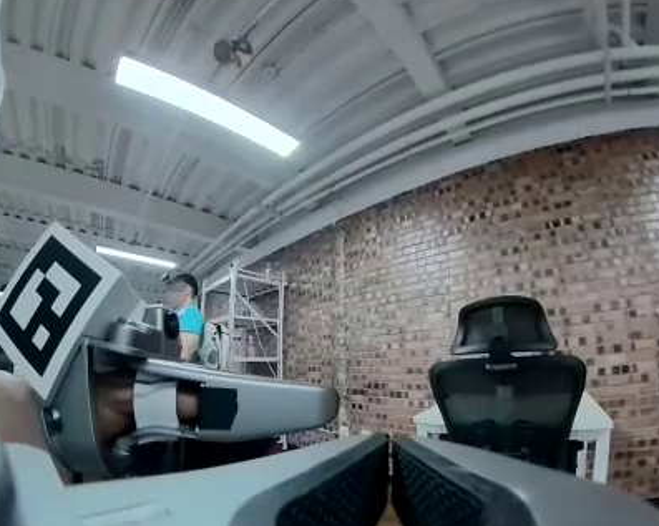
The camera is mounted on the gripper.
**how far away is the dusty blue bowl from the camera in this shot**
Not visible.

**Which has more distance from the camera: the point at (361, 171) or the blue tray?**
Can't see any blue tray.

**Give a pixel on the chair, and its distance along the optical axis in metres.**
(508, 390), 0.57 m

